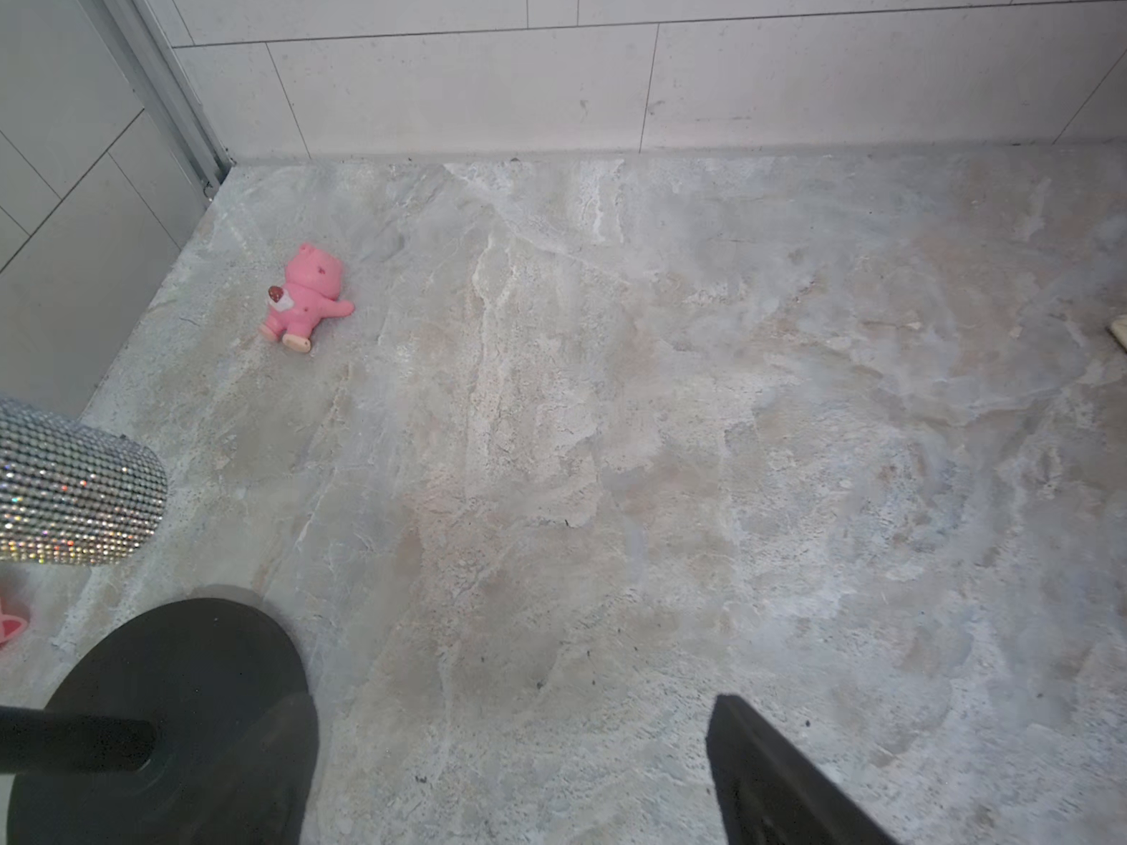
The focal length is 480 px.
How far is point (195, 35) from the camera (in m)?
0.37
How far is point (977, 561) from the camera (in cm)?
21.6
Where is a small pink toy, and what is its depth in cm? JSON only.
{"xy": [302, 303], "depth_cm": 29.4}
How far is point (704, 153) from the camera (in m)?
0.38
